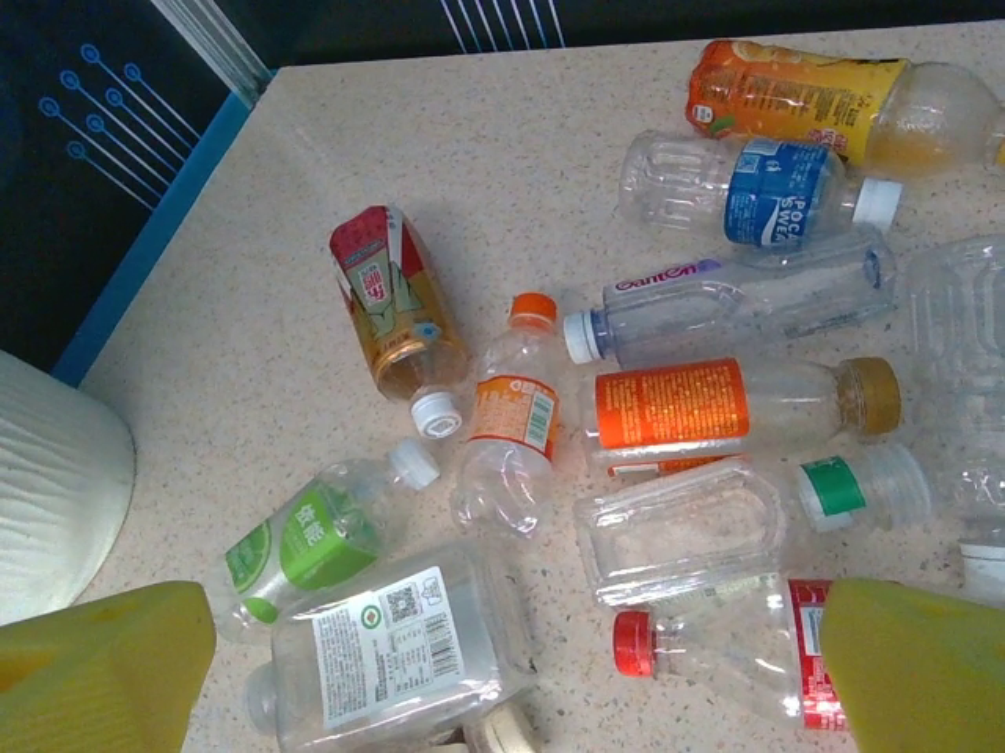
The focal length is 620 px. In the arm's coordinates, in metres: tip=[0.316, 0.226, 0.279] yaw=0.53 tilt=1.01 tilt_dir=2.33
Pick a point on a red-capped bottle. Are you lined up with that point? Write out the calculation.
Red-capped bottle: pixel (715, 643)
Where the gripper would land, going straight down: (690, 687)
Offset right in the picture ≈ 0.016 m
Offset up in the picture ≈ 0.018 m
Picture right, in the arm's axes = (cos(yaw), sin(yaw)) = (cos(0.53), sin(0.53)) = (0.863, 0.506)
Picture up, in the arm's axes = (-sin(yaw), cos(yaw)) = (-0.506, 0.863)
Move = offset right × picture right + offset up × picture up = 0.016 × (0.863, 0.506) + 0.018 × (-0.506, 0.863) = (0.005, 0.024) m
Target = tip + move = (0.316, 0.226) + (0.005, 0.024) = (0.321, 0.250) m
Length of the move = √(0.005² + 0.024²) = 0.025 m
Lined up (within 0.02 m)? 0.025 ≥ 0.02, so no
